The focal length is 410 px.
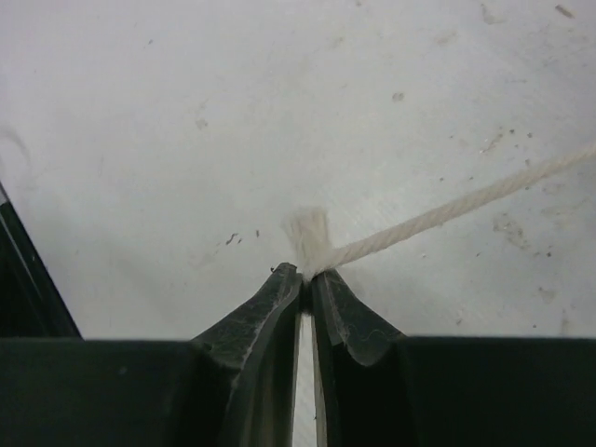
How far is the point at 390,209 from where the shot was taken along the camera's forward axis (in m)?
0.22

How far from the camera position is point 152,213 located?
0.26 meters

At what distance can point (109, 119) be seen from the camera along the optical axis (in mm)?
290

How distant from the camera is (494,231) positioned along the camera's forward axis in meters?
0.21

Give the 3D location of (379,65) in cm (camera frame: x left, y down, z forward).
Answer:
(-5.1, -9.8, 25.0)

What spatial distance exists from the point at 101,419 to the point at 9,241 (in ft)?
1.01

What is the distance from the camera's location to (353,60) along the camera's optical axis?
25.5 centimetres

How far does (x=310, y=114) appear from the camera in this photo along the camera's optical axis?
0.827 feet

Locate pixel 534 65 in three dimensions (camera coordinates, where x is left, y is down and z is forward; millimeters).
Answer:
(-136, -91, 226)

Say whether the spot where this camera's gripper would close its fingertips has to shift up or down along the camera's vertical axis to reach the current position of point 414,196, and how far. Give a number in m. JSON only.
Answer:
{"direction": "up", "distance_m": 0.033}

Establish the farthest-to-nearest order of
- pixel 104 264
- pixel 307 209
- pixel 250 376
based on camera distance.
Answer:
pixel 104 264 → pixel 307 209 → pixel 250 376

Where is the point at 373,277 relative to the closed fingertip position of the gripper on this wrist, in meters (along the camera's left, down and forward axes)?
(-0.038, 0.011, 0.067)

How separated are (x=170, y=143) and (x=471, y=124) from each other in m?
0.19

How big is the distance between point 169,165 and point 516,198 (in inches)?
8.26

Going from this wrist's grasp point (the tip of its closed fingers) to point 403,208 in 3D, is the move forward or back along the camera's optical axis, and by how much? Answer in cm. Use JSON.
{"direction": "forward", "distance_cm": 7.3}

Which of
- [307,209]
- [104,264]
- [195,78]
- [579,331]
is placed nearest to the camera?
[579,331]

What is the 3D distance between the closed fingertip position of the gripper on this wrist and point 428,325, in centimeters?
9.0

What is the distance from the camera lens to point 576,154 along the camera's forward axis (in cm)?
20.4

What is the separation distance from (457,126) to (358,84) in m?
0.07

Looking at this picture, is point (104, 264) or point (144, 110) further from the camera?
point (144, 110)

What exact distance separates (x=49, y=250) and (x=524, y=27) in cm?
33.1

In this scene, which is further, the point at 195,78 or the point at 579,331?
the point at 195,78

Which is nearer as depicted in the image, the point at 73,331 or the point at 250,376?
the point at 250,376

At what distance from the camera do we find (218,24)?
0.949 feet

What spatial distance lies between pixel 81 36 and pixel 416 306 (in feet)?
1.05

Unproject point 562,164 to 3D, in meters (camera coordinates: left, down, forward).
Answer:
(-0.138, -0.031, 0.204)

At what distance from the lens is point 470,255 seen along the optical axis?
0.21m
